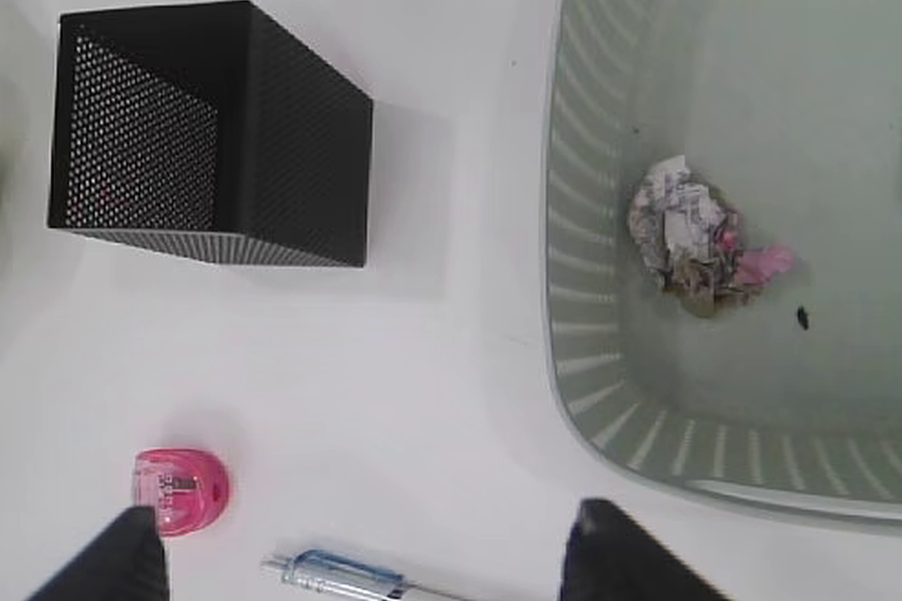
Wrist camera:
<question>How far is the pen holder at x=214, y=145 in front of your fingers, counting only the gripper's forward direction? (in millimetres)</question>
<answer>293 millimetres</answer>
<question>Is the pen holder at x=214, y=145 leftwards compared to the claw? True or false?</question>
<answer>true</answer>
